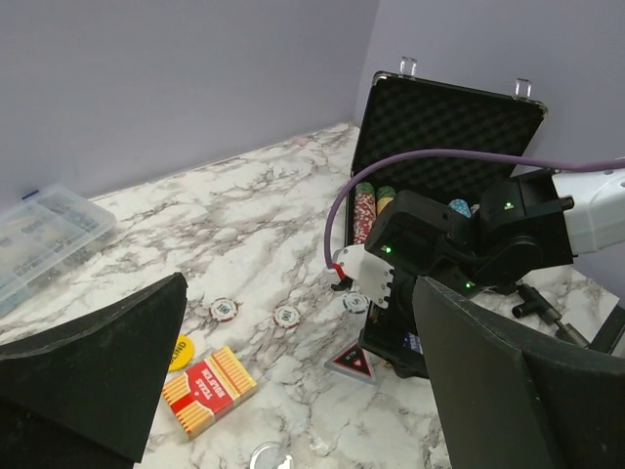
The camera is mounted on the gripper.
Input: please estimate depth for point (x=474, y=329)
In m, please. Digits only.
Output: 0.095
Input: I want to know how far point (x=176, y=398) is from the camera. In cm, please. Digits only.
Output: 42.8
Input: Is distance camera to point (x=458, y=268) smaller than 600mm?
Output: yep
